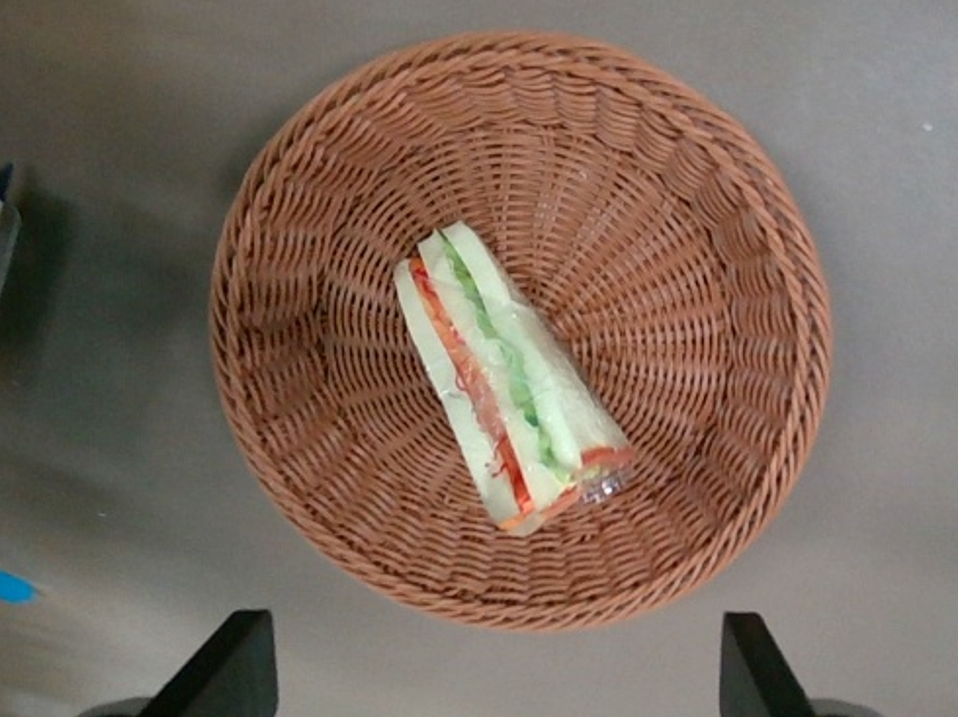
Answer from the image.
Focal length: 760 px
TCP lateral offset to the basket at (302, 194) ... left by 10.8 cm
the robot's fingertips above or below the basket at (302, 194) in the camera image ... below
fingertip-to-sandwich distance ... 16.5 cm
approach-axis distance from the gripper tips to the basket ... 21.3 cm
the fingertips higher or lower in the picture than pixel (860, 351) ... lower
